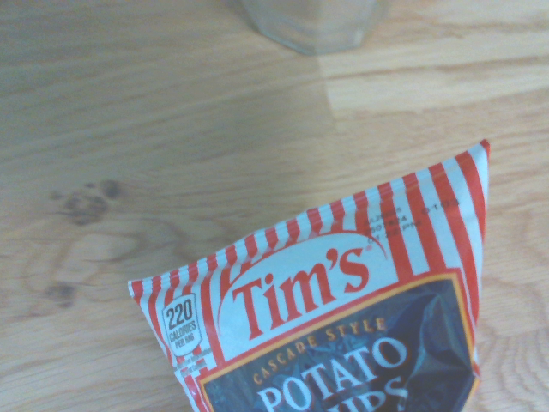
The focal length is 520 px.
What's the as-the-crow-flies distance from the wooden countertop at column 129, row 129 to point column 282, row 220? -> About 8.3 cm
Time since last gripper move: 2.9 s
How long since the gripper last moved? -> The gripper last moved 2.9 s ago.
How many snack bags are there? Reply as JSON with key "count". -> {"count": 1}
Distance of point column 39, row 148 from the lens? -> About 24.1 cm
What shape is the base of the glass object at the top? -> It has a rounded base with faceted sides.
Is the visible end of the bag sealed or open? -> Sealed shut
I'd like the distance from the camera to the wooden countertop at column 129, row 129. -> About 24.4 cm
